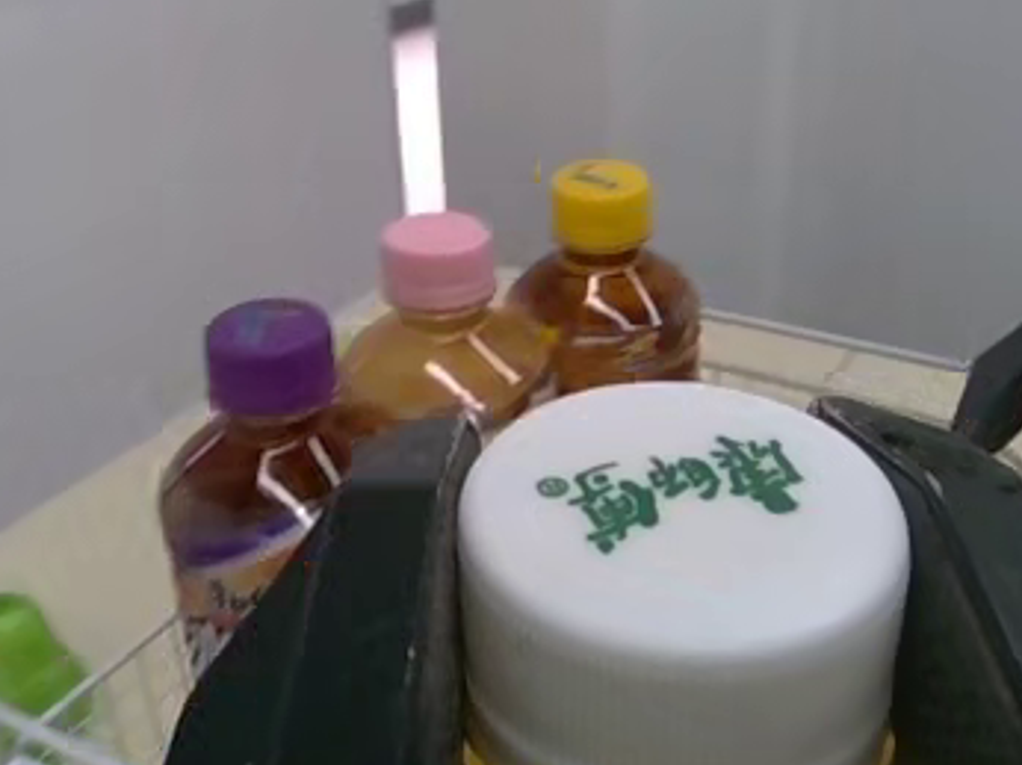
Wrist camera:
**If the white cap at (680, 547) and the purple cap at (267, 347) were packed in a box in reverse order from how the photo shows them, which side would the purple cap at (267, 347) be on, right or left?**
right

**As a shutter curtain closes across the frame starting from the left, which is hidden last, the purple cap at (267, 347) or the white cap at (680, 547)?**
the white cap

